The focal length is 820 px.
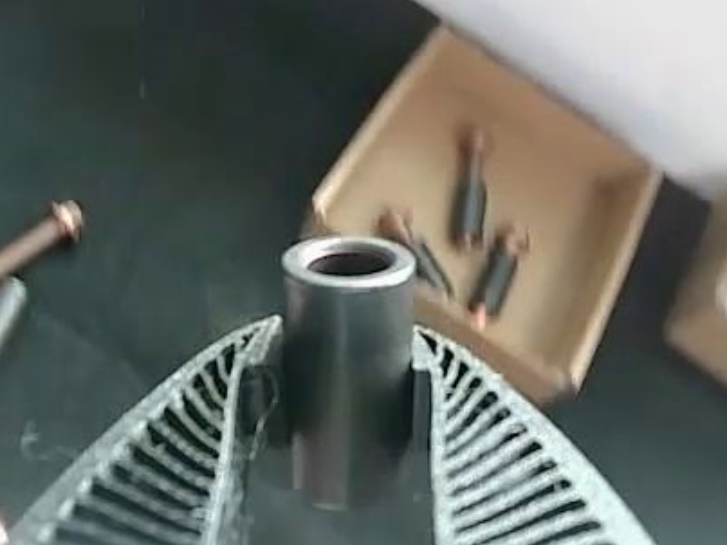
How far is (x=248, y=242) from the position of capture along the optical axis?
1.446 ft

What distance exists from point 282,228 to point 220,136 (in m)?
0.066

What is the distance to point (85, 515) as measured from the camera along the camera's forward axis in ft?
0.302

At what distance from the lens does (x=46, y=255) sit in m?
0.405

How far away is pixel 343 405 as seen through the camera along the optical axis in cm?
12.1

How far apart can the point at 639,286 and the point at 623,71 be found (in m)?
0.136

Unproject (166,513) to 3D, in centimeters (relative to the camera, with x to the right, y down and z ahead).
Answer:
(-2.2, 2.7, 9.4)

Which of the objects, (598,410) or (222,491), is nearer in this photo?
(222,491)

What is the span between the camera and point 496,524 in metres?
0.094

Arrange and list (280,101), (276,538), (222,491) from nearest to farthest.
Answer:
(222,491), (276,538), (280,101)

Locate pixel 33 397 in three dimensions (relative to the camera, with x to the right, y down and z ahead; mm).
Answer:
(-149, 56, 376)

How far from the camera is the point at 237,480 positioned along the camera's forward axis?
0.101 metres

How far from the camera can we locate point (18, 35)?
0.453 m

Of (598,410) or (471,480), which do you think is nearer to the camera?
(471,480)

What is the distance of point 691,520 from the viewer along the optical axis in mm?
437

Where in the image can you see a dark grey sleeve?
[350,280]

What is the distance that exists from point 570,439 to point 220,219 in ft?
0.720

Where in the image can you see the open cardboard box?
[374, 154]

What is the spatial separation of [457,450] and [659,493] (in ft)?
1.222
